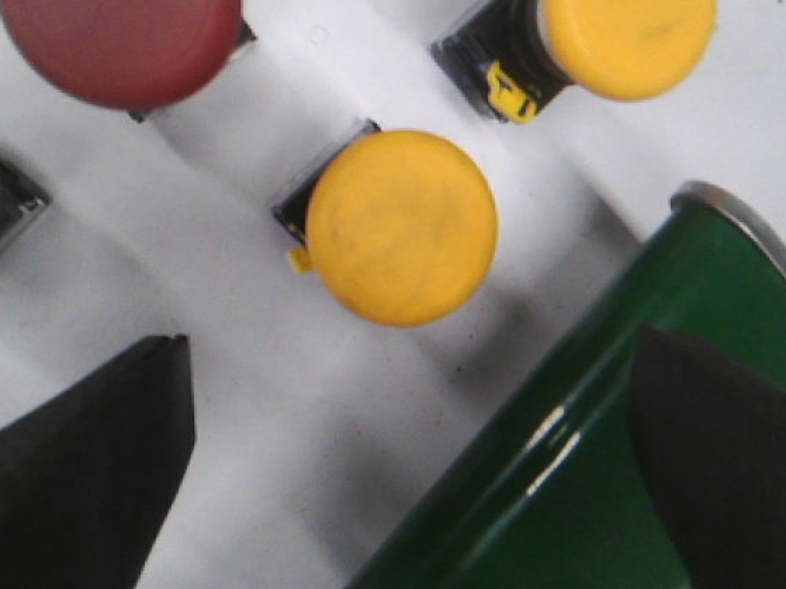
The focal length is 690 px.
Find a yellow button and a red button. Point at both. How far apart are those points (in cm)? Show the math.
Yellow button: pixel (401, 219), depth ≈ 13.3 cm
Red button: pixel (120, 4), depth ≈ 11.3 cm
Difference in the image plane ≈ 5.7 cm
Depth difference = 13.3 − 11.3 = 2.0 cm
Total distance = √(difference in the image plane² + depth difference²) = √(5.7² + 2.0²) = 6.0 cm
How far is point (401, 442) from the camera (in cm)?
21.5
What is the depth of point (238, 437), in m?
0.20
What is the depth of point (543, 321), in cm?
22.3
